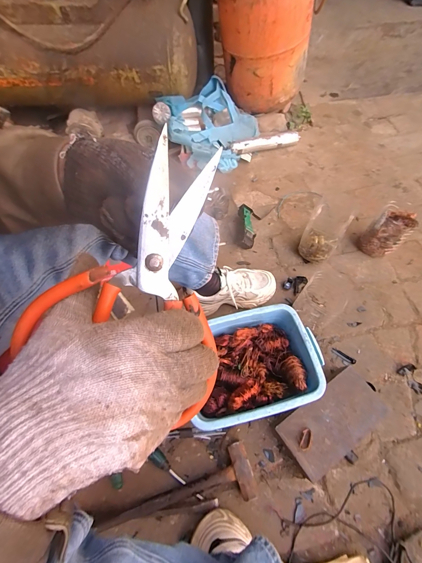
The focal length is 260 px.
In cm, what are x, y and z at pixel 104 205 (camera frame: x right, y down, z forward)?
(-8.1, -5.8, 20.0)

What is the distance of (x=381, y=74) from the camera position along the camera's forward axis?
1.217m

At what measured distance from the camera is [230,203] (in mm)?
896

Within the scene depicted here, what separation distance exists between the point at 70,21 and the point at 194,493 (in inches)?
51.09

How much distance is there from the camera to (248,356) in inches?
21.83

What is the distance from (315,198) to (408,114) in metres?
0.635

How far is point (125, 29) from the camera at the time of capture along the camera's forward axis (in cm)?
80.6

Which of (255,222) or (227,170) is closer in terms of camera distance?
(255,222)

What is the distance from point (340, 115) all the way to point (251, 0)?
541 mm

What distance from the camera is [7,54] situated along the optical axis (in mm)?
822

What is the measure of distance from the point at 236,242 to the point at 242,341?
0.369 metres

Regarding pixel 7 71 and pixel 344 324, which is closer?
pixel 344 324

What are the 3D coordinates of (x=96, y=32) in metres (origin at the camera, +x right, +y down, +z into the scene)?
(-0.351, -0.761, 0.808)

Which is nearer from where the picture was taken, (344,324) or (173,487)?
(173,487)

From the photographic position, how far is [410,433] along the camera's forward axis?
1.870 ft

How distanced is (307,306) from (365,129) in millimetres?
854

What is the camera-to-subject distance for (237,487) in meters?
0.530

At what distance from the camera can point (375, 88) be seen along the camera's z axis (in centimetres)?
115.5

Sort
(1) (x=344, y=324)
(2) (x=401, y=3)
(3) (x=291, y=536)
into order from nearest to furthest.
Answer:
(3) (x=291, y=536)
(1) (x=344, y=324)
(2) (x=401, y=3)

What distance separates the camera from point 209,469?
55.4 centimetres

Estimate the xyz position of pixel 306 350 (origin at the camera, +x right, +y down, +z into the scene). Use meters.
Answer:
(0.187, 0.136, 0.518)

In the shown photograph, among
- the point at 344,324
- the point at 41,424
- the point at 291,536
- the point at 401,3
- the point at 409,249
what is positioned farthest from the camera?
the point at 401,3

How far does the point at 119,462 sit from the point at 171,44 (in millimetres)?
1083
